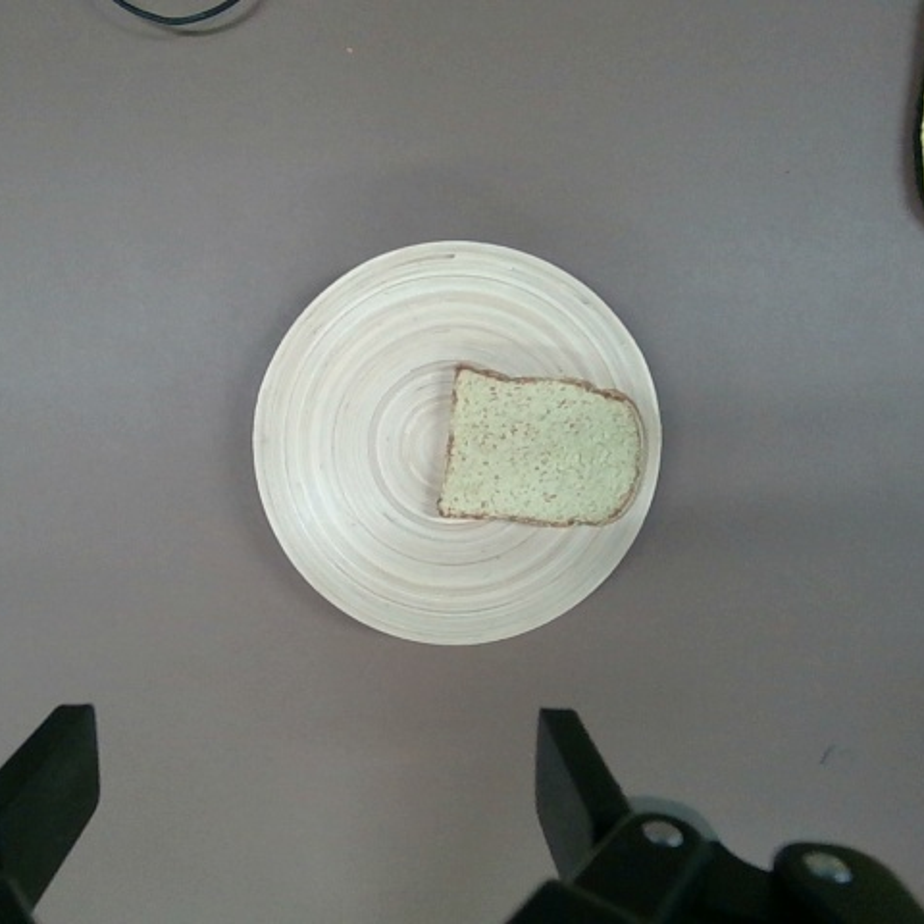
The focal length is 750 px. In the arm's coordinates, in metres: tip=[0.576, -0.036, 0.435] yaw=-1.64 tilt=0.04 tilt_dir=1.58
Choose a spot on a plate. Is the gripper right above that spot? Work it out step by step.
Plate: pixel (359, 443)
Where the gripper would land: (373, 499)
Gap right in the image ~ -0.010 m
Gap up in the image ~ 0.044 m
Image right, in the arm's axes = (cos(yaw), sin(yaw)) = (cos(-1.64), sin(-1.64)) = (-0.069, -0.998)
Image up, in the arm's axes = (-sin(yaw), cos(yaw)) = (0.998, -0.069)
Move = gap right * image right + gap up * image up = -0.010 * (-0.069, -0.998) + 0.044 * (0.998, -0.069) = (0.045, 0.007) m
New position = tip + move = (0.576, -0.036) + (0.045, 0.007) = (0.621, -0.029) m
Distance to move = sqrt(0.045**2 + 0.007**2) = 0.046 m
Lined up (within 0.02 m)? 0.046 >= 0.02, so no
